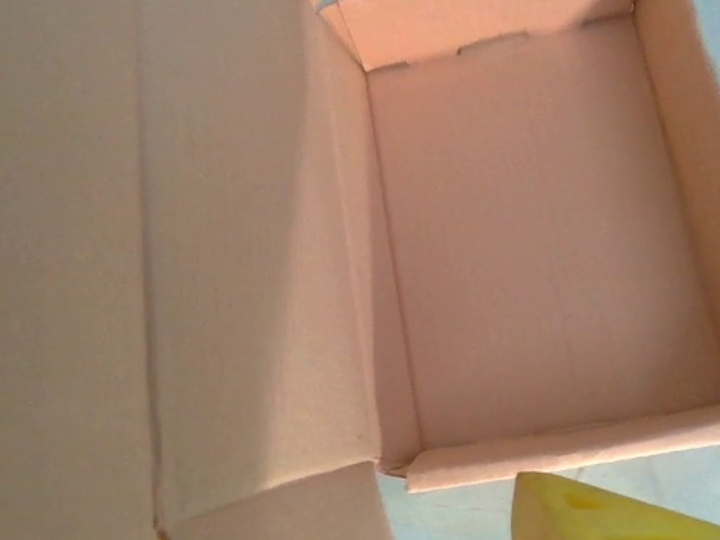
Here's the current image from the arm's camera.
Pixel [657, 190] lies at roughly 7.5 inches from the camera.
Taking depth into account, pixel [432, 117] and pixel [489, 368] are 3.7 inches apart.
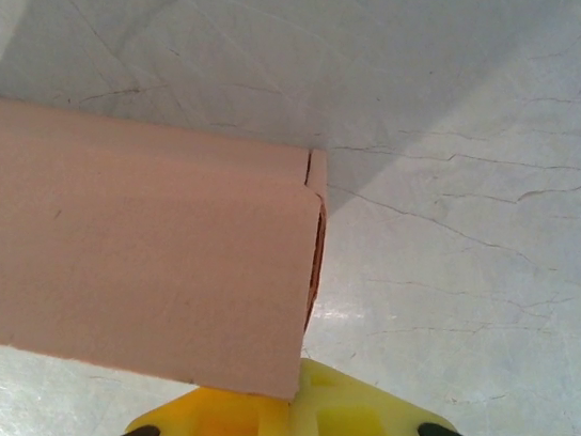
Pixel [181, 296] lies at roughly 3.2 inches from the camera.
Taking depth into account, pixel [343, 264] and pixel [378, 420] are 5.0 inches apart.
